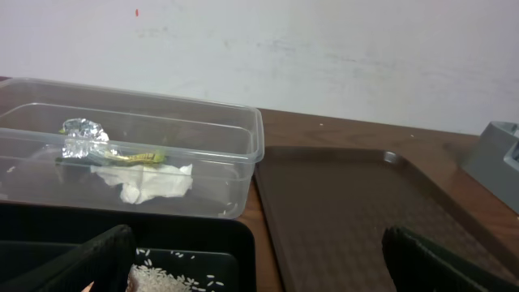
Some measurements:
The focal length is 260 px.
Along the approach axis, how far is the black tray at 42,230 ahead of the jaws, in cm?
11.7
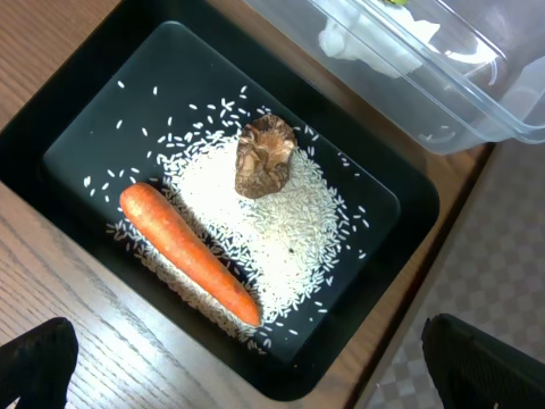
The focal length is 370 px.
Along the approach axis, how far is the black tray at 166,46 ahead of the jaws, in cm?
25.1
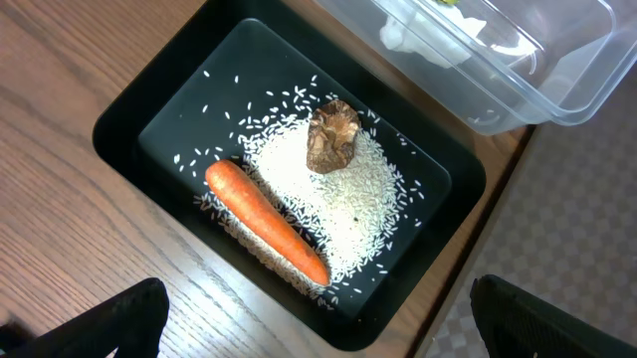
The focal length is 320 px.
Along the approach axis, how far is the carrot at 233,187 ahead of the jaws, in cm?
15.3
